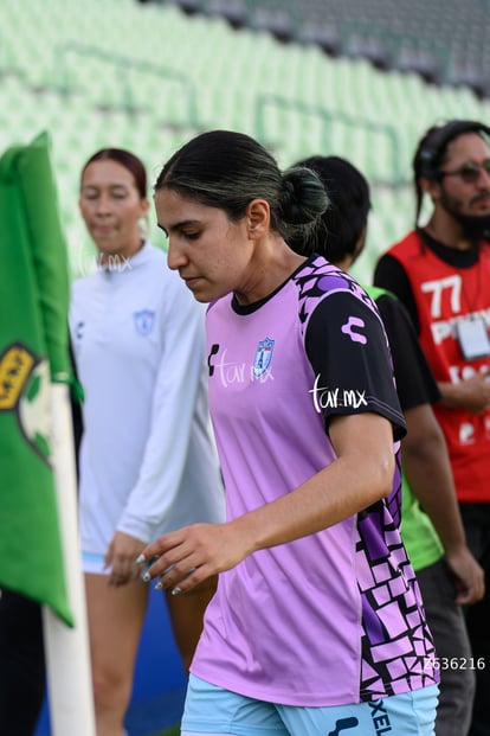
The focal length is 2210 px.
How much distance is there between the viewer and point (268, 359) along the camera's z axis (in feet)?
11.2

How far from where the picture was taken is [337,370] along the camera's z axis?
315cm

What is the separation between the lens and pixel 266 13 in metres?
35.0

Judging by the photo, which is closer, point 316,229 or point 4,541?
point 4,541

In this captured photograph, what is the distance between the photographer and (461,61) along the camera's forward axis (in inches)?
1308

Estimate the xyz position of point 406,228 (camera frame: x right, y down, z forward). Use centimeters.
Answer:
(133, -115, 1815)

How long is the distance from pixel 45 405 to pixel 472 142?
3.47 metres

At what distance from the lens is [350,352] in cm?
316

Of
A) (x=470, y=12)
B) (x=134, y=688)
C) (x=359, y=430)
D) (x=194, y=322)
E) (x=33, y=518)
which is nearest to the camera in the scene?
(x=33, y=518)

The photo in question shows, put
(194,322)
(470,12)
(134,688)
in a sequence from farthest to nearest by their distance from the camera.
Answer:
(470,12)
(134,688)
(194,322)

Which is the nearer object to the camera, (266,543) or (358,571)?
(266,543)

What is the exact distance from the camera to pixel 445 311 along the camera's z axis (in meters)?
5.51

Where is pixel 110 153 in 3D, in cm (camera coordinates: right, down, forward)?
(-36, -58, 597)

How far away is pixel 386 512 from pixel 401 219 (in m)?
15.2

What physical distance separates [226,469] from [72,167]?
12870mm

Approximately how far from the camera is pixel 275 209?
3.61 meters

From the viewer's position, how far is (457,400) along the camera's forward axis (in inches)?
209

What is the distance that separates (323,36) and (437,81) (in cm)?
288

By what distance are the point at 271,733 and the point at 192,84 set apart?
17670 millimetres

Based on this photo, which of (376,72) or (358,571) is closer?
(358,571)

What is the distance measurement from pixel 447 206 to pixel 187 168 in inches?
96.9

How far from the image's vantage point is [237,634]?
3583 mm

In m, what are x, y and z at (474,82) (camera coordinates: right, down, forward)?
(3.35, -4.17, 32.28)
